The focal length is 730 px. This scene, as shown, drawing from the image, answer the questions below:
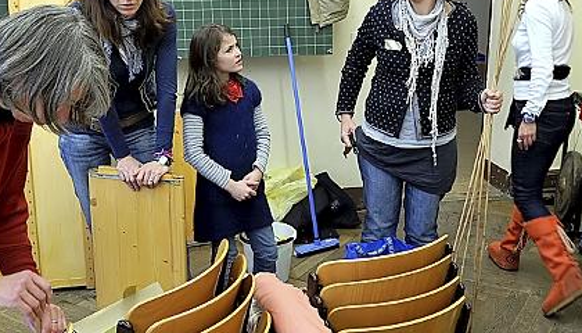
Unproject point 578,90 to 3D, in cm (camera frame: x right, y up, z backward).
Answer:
(186, 49, -476)

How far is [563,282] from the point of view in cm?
310

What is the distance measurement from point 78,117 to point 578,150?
12.9ft

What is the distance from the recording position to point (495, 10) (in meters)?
4.69

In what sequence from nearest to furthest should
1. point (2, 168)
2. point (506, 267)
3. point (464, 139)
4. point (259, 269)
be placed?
point (2, 168) → point (259, 269) → point (506, 267) → point (464, 139)

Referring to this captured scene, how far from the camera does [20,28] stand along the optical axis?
1.27 meters

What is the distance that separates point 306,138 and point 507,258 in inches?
55.2

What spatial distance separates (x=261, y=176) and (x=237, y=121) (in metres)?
0.24

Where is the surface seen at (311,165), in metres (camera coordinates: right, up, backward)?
(0.12, 0.00, -4.52)

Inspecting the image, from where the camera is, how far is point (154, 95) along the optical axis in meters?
2.88

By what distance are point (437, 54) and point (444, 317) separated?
3.84 ft

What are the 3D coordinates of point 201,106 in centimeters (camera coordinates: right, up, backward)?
(-35, 23, -283)

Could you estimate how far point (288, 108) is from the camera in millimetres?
4383

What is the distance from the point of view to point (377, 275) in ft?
6.16

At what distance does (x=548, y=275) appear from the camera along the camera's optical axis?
144 inches

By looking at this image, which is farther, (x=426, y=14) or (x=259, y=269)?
(x=259, y=269)

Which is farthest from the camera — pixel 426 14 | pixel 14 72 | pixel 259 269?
pixel 259 269

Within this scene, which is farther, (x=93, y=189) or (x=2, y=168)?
(x=93, y=189)

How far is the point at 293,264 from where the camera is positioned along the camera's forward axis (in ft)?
12.5

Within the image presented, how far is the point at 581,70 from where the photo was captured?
15.6ft

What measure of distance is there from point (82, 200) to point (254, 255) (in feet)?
2.53

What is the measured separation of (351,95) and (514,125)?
1058 millimetres

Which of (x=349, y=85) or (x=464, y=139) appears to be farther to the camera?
(x=464, y=139)
